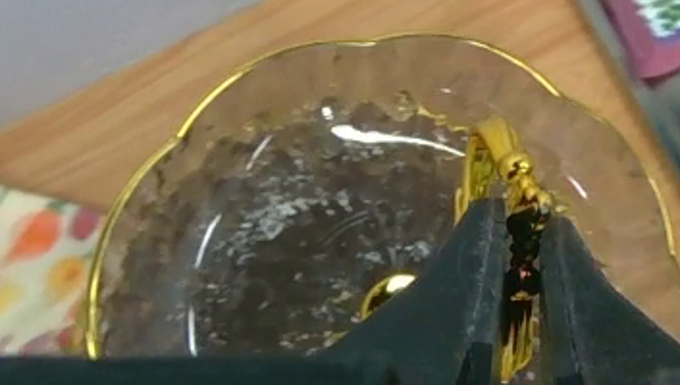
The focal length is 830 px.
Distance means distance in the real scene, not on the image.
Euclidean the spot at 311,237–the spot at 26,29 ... 297 mm
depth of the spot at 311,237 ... 217 mm
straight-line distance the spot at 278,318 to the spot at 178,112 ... 320 mm
